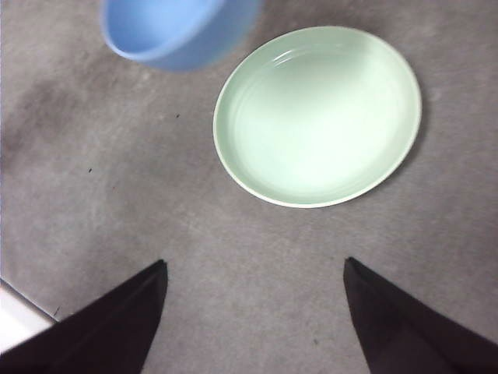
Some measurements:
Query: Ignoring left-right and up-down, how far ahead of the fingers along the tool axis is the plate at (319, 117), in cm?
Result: 26.2
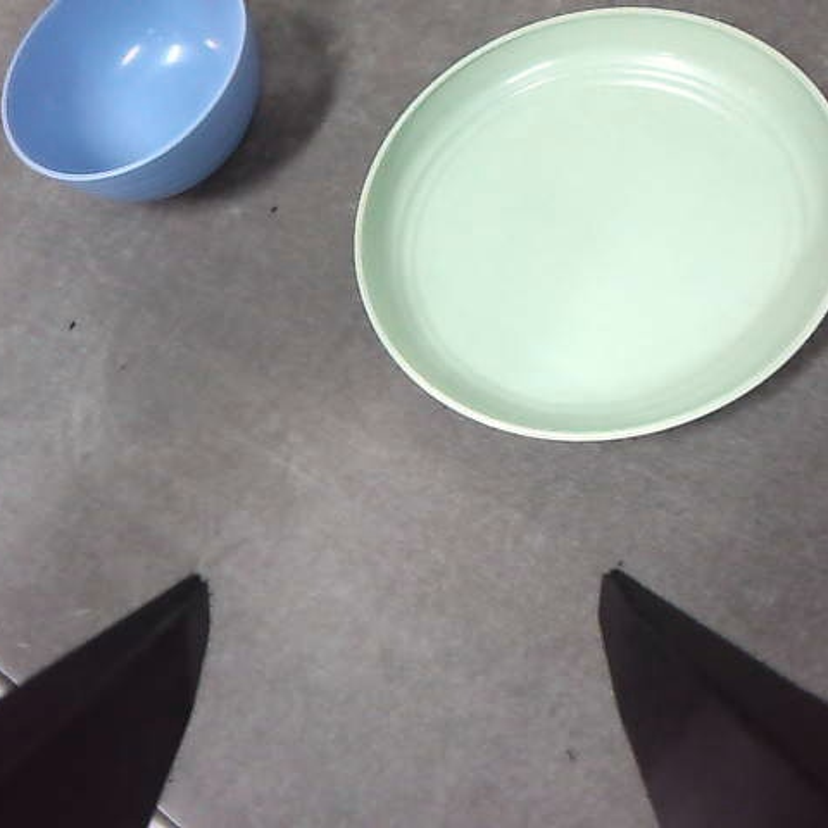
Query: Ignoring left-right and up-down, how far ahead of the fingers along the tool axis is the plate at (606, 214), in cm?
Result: 24.6
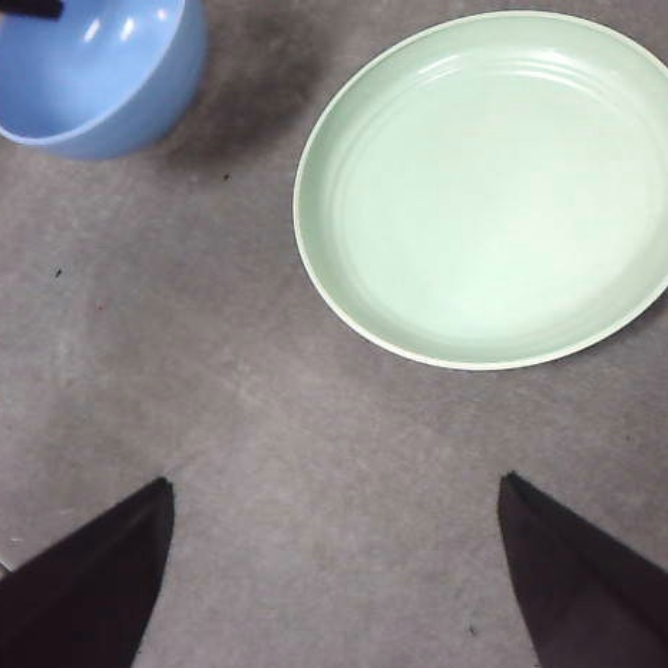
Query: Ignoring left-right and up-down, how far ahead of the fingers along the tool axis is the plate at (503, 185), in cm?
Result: 24.4
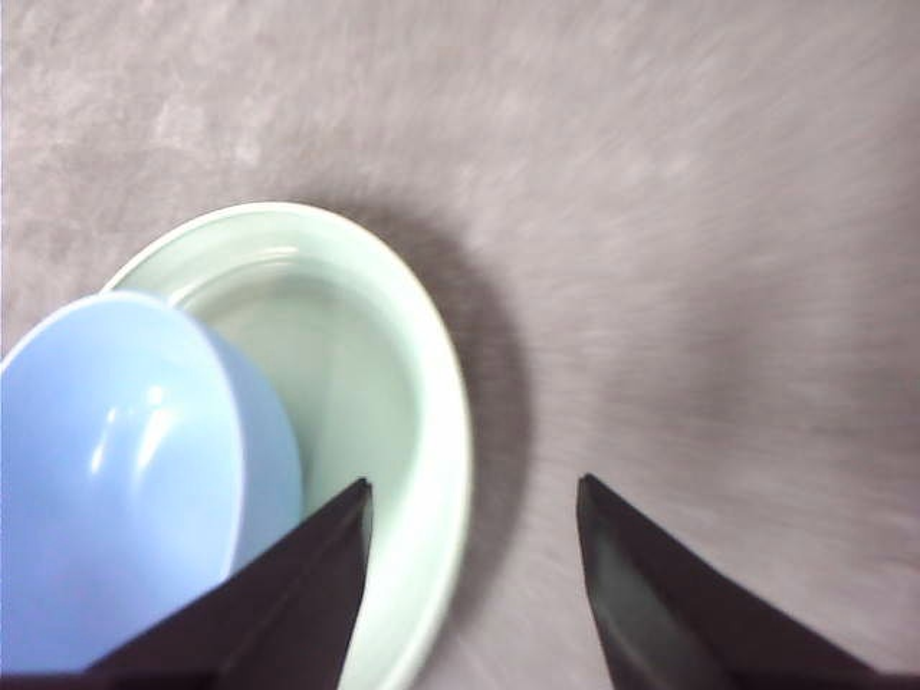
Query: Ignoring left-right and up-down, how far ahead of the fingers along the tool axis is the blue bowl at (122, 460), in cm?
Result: 11.0
